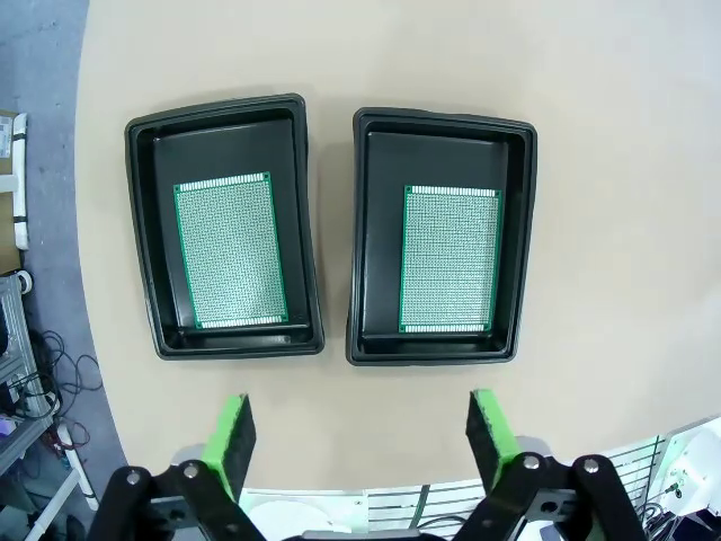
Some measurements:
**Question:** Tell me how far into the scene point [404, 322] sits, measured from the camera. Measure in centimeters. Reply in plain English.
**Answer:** 32.9 centimeters or so.

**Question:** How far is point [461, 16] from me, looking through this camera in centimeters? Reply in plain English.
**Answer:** Estimated at 27.7 centimeters.

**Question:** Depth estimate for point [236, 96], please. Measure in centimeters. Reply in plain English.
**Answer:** I'd estimate 28.2 centimeters.

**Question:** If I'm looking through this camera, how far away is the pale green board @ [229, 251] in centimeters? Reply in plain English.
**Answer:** Its depth is about 30.8 centimeters.

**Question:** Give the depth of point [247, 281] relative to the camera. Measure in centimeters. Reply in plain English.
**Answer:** Point [247, 281] sits about 31.5 centimeters away.

